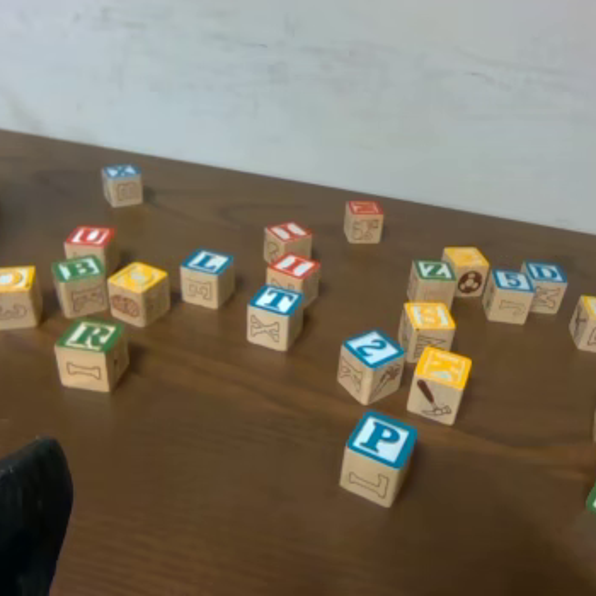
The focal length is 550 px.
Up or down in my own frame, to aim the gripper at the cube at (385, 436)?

down

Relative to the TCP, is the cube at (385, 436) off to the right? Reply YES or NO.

YES

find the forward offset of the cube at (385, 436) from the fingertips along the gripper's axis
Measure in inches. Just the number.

6.0

